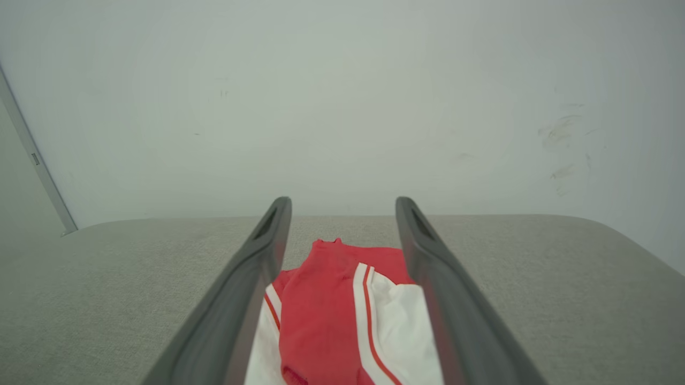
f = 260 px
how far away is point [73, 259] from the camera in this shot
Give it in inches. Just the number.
17.5
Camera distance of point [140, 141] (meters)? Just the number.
0.725
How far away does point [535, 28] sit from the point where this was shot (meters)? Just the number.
0.475
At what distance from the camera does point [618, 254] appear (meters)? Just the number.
0.332
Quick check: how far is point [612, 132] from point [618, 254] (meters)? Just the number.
0.330
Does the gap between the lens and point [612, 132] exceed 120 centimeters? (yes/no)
No
